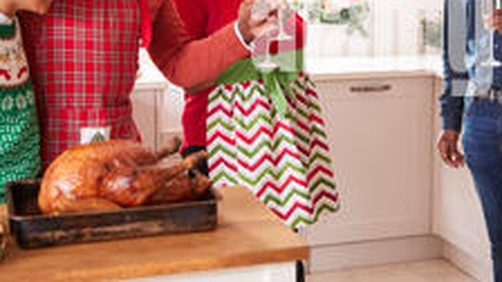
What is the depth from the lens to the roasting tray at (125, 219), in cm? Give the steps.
Edge pixels: (9, 213), (218, 213)
Actual span across the line of sight: about 28.2 cm
Span in pixels = 218 - 9 = 209 px
Focal length: about 950 px
Depth = focal length * actual span / span in pixels = 950 * 28.2 / 209 = 128.2 cm
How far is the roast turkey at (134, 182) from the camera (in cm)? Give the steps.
Edge pixels: (37, 202), (210, 182)
Actual span across the line of sight: about 23.6 cm
Span in pixels = sqrt((210 - 37)^2 + (202 - 182)^2) = 174 px
Depth = focal length * actual span / span in pixels = 950 * 23.6 / 174 = 128.9 cm
